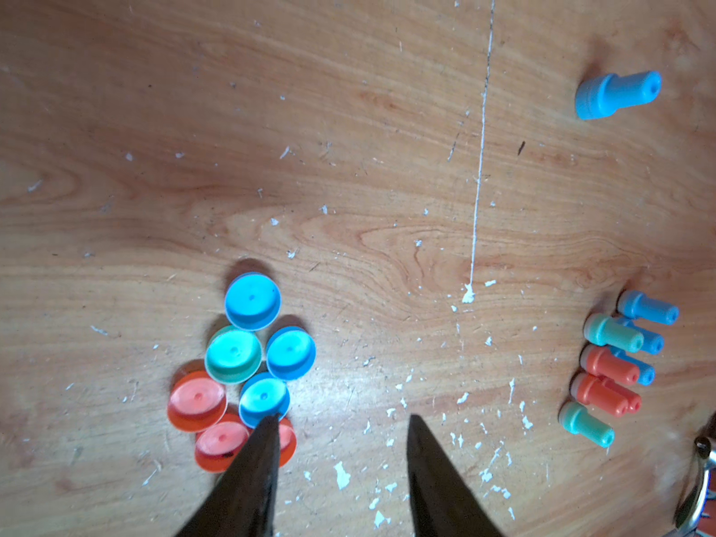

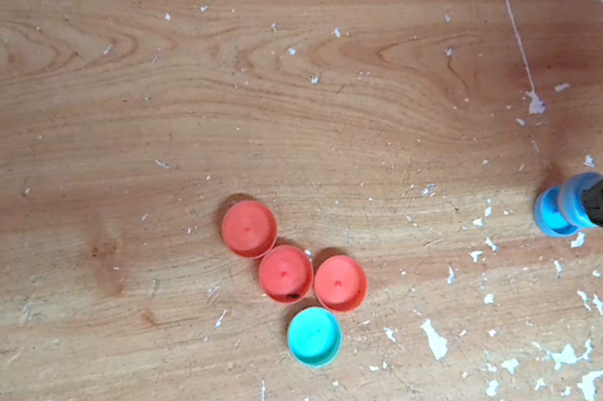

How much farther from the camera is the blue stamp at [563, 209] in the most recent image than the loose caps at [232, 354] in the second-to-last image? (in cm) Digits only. 11.3
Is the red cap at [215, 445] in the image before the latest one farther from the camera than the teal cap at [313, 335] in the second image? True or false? False
